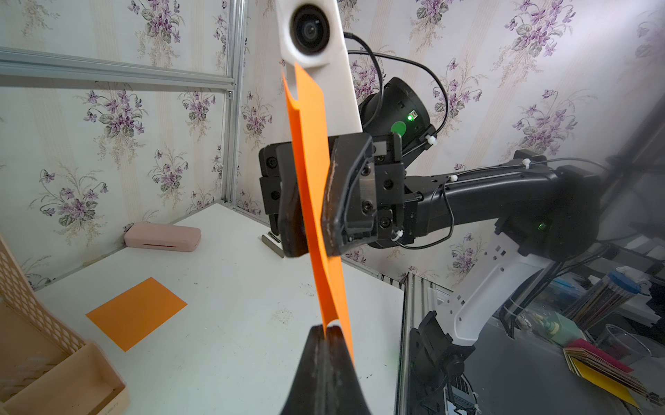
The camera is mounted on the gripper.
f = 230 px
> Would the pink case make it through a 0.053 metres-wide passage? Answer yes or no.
no
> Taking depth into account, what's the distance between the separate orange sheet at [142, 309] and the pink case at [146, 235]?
about 0.201 metres
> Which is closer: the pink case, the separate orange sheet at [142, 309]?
the separate orange sheet
